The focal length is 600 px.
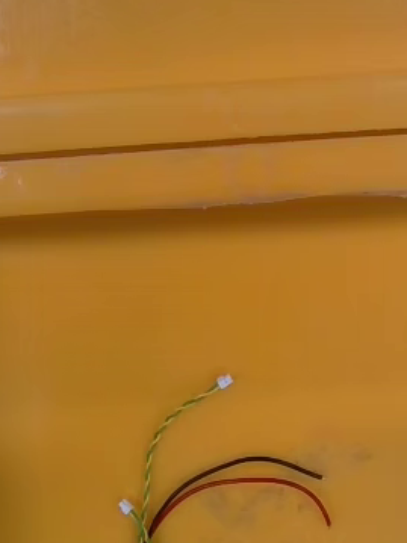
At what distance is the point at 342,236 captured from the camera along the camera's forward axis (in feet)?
0.78

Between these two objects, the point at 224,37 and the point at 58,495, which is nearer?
the point at 224,37

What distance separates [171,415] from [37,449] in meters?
0.06

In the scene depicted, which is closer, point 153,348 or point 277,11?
point 277,11

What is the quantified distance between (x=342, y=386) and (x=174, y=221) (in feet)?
0.32

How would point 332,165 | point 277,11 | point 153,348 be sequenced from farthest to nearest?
point 153,348, point 277,11, point 332,165

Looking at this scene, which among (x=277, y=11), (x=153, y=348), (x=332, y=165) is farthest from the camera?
(x=153, y=348)

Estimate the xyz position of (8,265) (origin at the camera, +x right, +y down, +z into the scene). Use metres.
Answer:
(-0.079, -0.002, 0.243)

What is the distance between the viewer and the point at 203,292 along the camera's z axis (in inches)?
9.53

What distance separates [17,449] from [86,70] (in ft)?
0.52

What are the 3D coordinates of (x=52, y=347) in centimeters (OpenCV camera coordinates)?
(-6.3, 3.2, 24.8)

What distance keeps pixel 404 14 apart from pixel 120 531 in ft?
0.79

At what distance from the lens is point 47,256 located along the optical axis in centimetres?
24.2

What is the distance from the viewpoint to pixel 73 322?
0.806 feet

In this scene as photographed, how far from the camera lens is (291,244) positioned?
23.8 cm

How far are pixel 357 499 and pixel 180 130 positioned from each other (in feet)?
0.59

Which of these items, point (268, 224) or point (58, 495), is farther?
point (58, 495)

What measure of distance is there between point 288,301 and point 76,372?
0.305ft

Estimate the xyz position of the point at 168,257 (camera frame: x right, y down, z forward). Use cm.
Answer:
(-1.4, -0.5, 24.1)

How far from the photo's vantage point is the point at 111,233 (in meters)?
0.24

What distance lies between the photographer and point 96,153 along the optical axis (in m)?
0.17

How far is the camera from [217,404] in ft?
0.82

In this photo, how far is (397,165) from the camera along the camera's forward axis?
0.17 m
